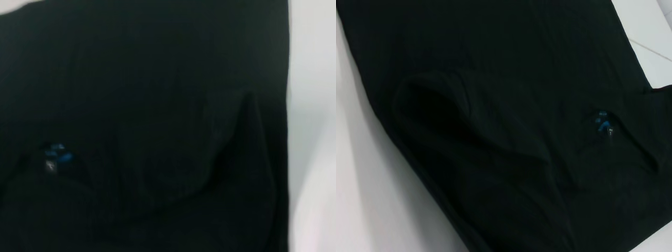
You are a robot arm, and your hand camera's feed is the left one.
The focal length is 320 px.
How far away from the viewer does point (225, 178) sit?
0.908 feet

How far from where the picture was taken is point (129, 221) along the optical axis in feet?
0.998

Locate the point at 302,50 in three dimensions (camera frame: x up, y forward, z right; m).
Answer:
(0.069, 0.289, 0.118)

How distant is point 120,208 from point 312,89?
0.681 feet

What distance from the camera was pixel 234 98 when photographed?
30.0 centimetres

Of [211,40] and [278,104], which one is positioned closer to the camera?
[278,104]

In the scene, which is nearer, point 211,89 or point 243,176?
point 243,176

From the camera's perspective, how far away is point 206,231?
26.7 cm

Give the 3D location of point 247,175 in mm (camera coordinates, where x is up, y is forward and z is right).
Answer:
(-41, 269, 65)

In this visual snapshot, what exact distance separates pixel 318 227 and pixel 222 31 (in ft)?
0.682

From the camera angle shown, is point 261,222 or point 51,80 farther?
point 51,80

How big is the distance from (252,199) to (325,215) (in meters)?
0.053

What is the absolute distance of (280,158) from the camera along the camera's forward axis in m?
0.261

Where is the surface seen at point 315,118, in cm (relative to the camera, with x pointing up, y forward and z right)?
(0.7, 26.1, 11.8)

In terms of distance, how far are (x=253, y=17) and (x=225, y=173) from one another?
0.536ft

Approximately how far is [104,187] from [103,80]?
0.135m

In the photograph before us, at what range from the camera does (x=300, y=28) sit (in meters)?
0.298

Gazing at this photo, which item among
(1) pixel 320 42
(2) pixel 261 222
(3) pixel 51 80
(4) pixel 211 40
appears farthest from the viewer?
(3) pixel 51 80

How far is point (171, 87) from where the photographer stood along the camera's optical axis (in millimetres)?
340

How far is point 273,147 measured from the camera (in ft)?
0.877

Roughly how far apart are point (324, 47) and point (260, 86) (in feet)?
0.203

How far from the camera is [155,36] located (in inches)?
14.90

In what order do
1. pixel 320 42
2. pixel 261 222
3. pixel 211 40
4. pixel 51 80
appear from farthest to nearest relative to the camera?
pixel 51 80 > pixel 211 40 > pixel 320 42 > pixel 261 222
